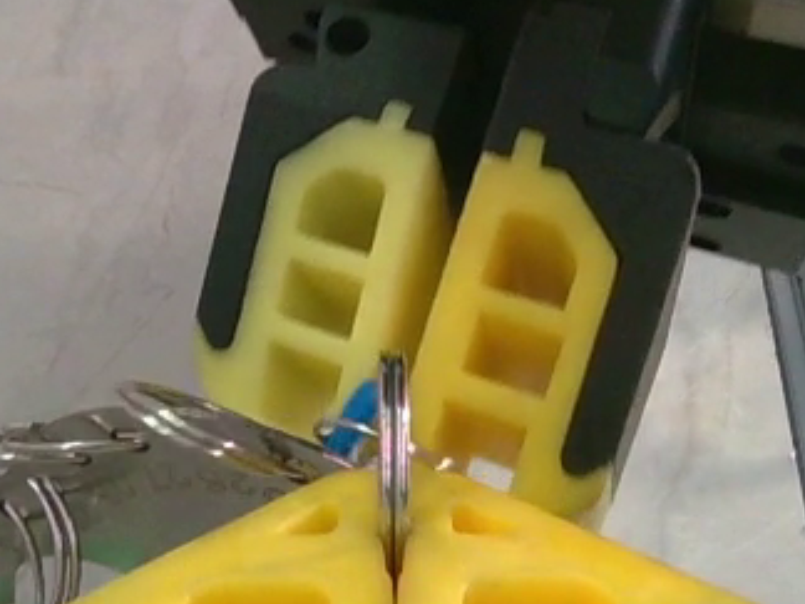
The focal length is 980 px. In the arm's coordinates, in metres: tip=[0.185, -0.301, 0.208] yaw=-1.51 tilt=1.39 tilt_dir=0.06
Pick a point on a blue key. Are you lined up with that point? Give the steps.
Blue key: at (351, 408)
Where the gripper would land if lowered vertically: below the picture
Offset right in the picture: about -0.005 m
Offset up in the picture: about 0.023 m
Picture right, in the arm's axes = (cos(yaw), sin(yaw)) = (cos(-1.51), sin(-1.51)) = (0.061, -0.998)
Picture up, in the arm's axes = (-sin(yaw), cos(yaw)) = (0.998, 0.061)
Move = offset right * picture right + offset up * picture up = -0.005 * (0.061, -0.998) + 0.023 * (0.998, 0.061) = (0.023, 0.006) m
New position = tip + move = (0.185, -0.301) + (0.023, 0.006) = (0.208, -0.295) m
Distance to move = sqrt(0.023^2 + 0.006^2) = 0.024 m
Lined up (within 0.02 m)? 0.024 >= 0.02, so no
